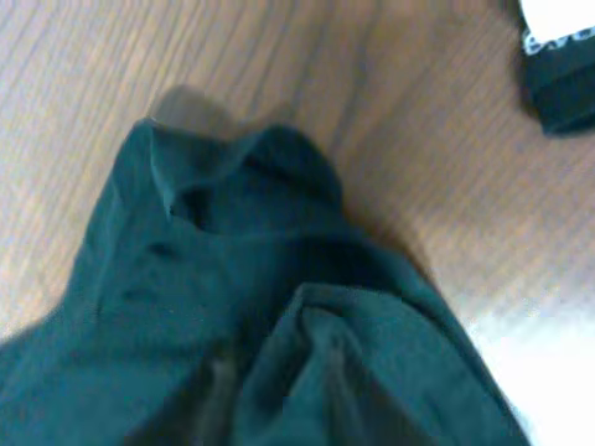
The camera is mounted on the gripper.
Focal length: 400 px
the surface at (11, 41) vs the surface at (252, 136), which is further away
Answer in JSON.
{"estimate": "surface at (11, 41)"}
Is the surface at (161, 155) at a shallower depth than the surface at (491, 129)? Answer in JSON.
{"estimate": false}
Seen from the camera, which is farther off, the surface at (220, 400) or the surface at (439, 335)? Answer in JSON.
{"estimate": "surface at (439, 335)"}
How much distance separates the camera from the surface at (327, 176), in millimetres? Answer in JSON.
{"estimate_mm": 170}
What is the distance between the surface at (11, 41) and the surface at (327, 176), measured point to point, in millimetres? Answer in JSON.
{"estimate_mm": 227}
